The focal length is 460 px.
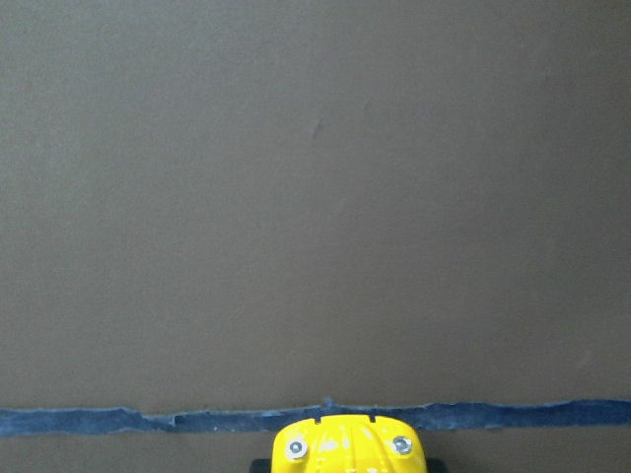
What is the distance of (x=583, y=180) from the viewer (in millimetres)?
178

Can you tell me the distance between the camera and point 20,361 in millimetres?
161

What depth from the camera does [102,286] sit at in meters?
0.17

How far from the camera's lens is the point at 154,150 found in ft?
0.56

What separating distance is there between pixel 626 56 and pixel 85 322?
9.16 inches

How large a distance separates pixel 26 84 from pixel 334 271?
0.439 feet

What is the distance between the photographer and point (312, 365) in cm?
16.7

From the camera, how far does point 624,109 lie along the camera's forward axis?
0.18 m

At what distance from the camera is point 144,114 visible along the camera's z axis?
0.17 m

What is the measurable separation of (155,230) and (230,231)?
0.03 m

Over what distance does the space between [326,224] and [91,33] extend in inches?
4.49

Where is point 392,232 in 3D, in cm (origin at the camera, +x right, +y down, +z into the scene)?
(2.9, -0.3, 17.2)

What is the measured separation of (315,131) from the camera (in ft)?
0.57

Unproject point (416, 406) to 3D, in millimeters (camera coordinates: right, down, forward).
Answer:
(37, 61, 168)

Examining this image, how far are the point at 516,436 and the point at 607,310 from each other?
0.06 metres

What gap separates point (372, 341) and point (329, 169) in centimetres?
6.6

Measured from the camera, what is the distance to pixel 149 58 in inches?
6.79

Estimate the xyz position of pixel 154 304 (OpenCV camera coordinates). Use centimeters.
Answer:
(-5.8, 2.3, 16.6)
